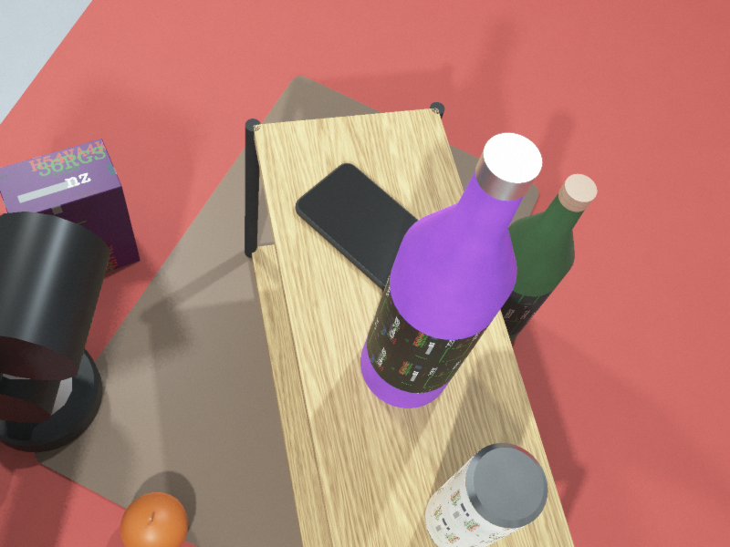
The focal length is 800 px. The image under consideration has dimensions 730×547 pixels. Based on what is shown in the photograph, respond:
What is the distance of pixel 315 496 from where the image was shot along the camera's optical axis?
85.0cm

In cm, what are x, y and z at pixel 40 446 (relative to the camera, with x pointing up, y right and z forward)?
(-17.8, -33.3, 82.2)

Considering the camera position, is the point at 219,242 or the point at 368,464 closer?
the point at 368,464

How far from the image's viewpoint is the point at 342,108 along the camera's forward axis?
3.615ft

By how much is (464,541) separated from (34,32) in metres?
1.737

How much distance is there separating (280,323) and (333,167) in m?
0.253

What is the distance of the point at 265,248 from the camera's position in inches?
38.36

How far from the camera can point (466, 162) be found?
3.572ft

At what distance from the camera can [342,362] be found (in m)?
0.661

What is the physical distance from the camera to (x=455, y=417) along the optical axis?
65.3 cm

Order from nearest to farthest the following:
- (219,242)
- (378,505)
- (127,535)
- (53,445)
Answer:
(378,505) → (127,535) → (53,445) → (219,242)

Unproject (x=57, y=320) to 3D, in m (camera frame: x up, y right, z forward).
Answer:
(-0.035, -0.227, 0.592)

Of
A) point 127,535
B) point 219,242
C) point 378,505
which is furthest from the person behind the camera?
point 219,242

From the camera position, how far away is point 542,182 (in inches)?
43.08

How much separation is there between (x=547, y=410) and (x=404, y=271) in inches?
20.45

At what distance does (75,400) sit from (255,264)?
0.839ft

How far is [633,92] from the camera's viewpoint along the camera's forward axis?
1.192m

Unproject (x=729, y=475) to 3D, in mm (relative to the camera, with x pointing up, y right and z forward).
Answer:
(-238, 428, 940)

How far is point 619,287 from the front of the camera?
103.6cm

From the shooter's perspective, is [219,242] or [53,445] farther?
[219,242]

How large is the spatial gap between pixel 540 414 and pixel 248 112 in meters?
0.547

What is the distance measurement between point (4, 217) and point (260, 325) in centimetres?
37.4
